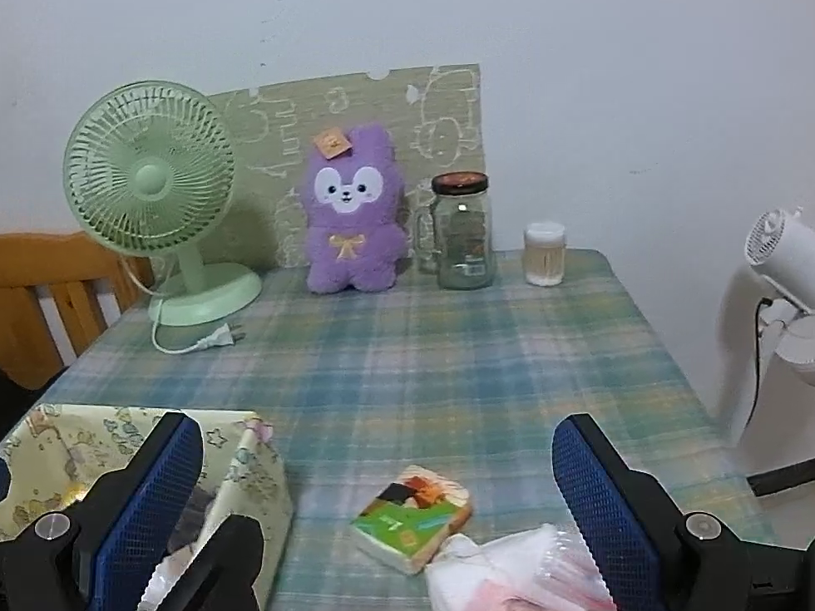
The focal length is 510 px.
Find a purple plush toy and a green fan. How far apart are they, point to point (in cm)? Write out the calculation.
Purple plush toy: at (354, 193), depth ≈ 65.1 cm
Green fan: at (151, 162), depth ≈ 52.5 cm
Offset across the image ≈ 22.4 cm
Depth offset = 65.1 − 52.5 = 12.6 cm
Distance = √(offset across the image² + depth offset²) = √(22.4² + 12.6²) = 25.7 cm
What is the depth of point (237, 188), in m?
0.750
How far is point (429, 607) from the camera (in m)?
0.265
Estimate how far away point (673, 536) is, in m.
0.067
